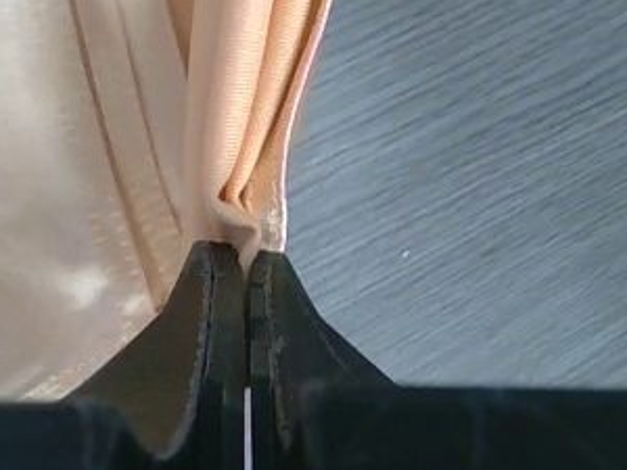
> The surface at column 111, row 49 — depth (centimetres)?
Roughly 16.5 cm.
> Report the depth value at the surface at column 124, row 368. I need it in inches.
Its depth is about 3.6 in.
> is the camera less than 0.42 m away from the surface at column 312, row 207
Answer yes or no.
yes
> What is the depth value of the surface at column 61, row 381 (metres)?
0.186 m or so.
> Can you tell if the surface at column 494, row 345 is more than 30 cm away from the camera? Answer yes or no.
no
